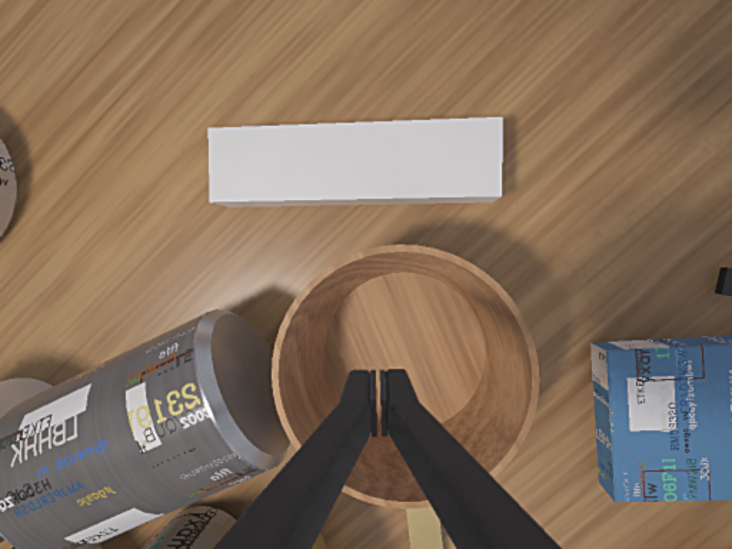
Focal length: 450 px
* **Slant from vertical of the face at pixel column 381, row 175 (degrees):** 90 deg
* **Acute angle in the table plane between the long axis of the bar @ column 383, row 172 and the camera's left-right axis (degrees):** 0 deg
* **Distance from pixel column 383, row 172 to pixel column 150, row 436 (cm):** 14.4 cm
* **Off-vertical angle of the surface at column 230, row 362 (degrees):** 0 deg
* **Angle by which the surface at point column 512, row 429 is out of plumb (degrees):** 10 deg
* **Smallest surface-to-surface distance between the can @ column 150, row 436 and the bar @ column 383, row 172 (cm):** 5.1 cm
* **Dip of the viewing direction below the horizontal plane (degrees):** 84 deg
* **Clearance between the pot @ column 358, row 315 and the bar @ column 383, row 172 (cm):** 2.7 cm
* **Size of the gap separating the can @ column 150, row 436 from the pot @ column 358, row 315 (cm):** 1.0 cm
